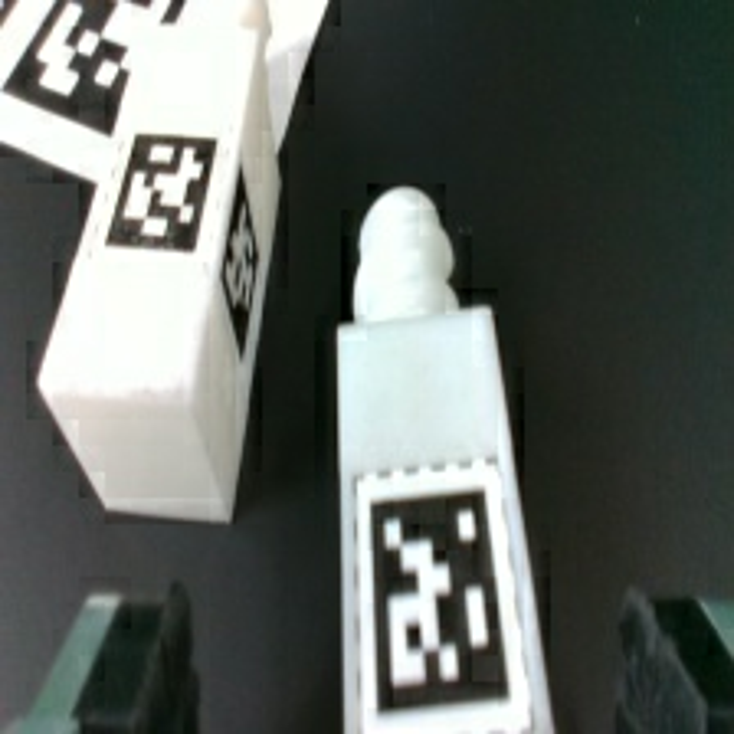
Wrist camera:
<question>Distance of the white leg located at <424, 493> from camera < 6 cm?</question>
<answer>No.</answer>
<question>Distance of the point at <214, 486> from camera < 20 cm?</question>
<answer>Yes.</answer>
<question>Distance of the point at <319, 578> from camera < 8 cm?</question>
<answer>No.</answer>
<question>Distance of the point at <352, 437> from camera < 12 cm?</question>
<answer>Yes.</answer>
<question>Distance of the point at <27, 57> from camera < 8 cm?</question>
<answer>No.</answer>
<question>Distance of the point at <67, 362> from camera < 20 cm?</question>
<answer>Yes.</answer>
